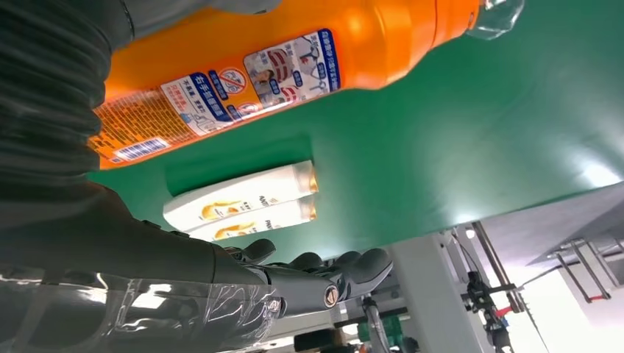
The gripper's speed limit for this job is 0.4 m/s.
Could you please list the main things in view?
Bottles, a tabletop, and dark robot parts.
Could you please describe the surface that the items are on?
They are on a smooth, green tabletop.
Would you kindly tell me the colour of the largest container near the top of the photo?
It is orange.
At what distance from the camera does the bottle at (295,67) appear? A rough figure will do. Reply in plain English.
That's 18 cm.
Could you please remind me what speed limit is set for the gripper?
The gripper's speed limit is 0.4 m/s.
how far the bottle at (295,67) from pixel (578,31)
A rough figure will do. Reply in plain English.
Somewhere around 30 cm.
